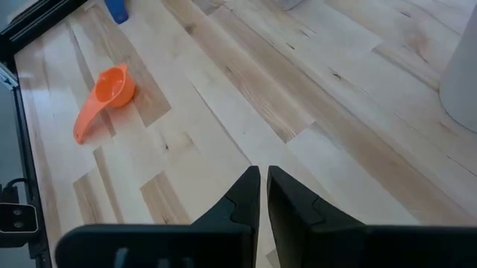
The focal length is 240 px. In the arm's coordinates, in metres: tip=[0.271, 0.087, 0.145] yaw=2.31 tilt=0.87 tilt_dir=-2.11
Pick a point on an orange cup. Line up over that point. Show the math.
Orange cup: at (106, 100)
Spot straight below the gripper: (303, 218)
Offset right in the image ≈ -0.257 m
Offset up in the image ≈ 0.171 m
Image right, in the arm's axes = (cos(yaw), sin(yaw)) = (cos(2.31), sin(2.31)) = (-0.674, 0.739)
Image up, in the arm's axes = (-sin(yaw), cos(yaw)) = (-0.739, -0.674)
Move = offset right × image right + offset up × image up = -0.257 × (-0.674, 0.739) + 0.171 × (-0.739, -0.674) = (0.047, -0.305) m
Target = tip + move = (0.271, 0.087) + (0.047, -0.305) = (0.318, -0.218) m
Distance to move = √(0.047² + (-0.305)²) = 0.309 m
Lined up before the move (within 0.02 m)? 0.309 ≥ 0.02, so no
